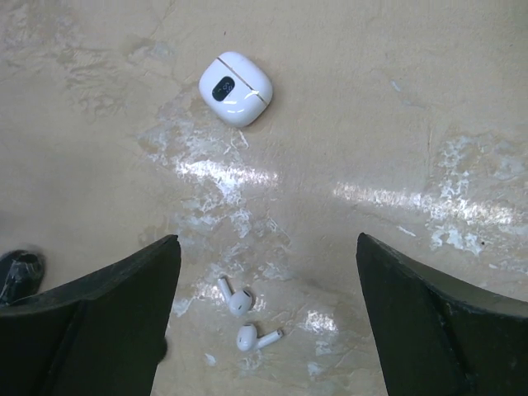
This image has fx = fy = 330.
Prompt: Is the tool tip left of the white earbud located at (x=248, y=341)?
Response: no

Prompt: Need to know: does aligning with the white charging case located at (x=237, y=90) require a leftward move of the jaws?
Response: yes

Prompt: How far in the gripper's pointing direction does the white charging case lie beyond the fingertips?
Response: The white charging case: 5 inches.

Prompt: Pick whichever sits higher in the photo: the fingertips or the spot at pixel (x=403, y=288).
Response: The fingertips are higher in the photo.

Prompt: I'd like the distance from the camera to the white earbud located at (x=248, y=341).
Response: It's 9 inches away.

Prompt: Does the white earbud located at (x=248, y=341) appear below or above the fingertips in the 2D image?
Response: In the 2D image, the white earbud located at (x=248, y=341) is below the fingertips.

